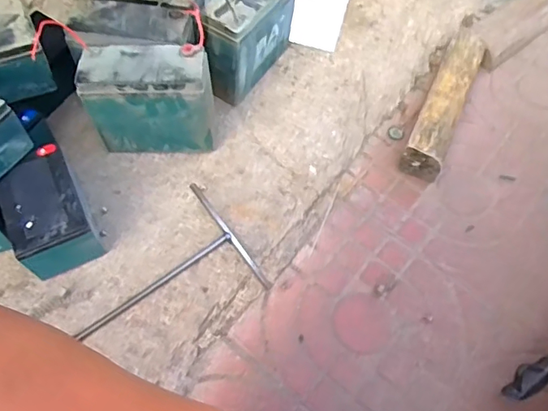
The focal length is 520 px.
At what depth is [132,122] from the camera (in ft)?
2.530

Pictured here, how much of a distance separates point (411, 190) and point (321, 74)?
10.64 inches

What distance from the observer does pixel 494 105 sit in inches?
39.27

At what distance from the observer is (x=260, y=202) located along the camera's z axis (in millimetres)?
811

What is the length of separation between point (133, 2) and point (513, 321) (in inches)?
29.88

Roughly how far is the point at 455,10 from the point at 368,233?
566mm

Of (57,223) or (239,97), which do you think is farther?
(239,97)

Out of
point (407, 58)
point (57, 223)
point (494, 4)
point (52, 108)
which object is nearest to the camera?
point (57, 223)

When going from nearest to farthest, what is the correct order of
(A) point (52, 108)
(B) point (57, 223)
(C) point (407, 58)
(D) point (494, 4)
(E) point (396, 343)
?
1. (B) point (57, 223)
2. (E) point (396, 343)
3. (A) point (52, 108)
4. (C) point (407, 58)
5. (D) point (494, 4)

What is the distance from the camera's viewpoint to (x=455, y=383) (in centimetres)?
73.0

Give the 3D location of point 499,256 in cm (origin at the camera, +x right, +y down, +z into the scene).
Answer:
(35.9, 8.1, 83.9)

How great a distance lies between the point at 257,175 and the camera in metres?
0.837

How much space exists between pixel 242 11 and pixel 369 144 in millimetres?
326

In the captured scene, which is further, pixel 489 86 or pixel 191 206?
pixel 489 86

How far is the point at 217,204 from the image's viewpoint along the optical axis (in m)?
0.801

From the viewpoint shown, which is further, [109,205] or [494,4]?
[494,4]

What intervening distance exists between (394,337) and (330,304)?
102 millimetres

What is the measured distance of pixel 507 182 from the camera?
2.981 ft

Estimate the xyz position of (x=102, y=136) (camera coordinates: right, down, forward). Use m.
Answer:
(-0.273, -0.111, 0.809)

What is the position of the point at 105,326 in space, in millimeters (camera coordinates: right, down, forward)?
(-230, 164, 690)

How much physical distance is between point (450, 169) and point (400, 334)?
0.315 meters

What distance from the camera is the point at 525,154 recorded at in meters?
0.944

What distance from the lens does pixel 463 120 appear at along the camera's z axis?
0.970m
